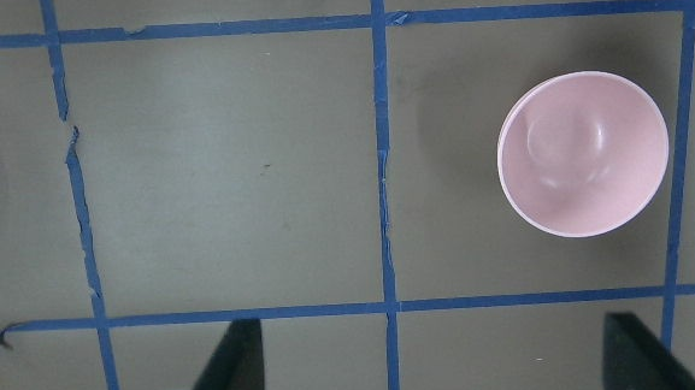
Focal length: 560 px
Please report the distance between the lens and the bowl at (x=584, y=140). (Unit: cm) 43.5
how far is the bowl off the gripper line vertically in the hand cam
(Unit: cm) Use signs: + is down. -1.9
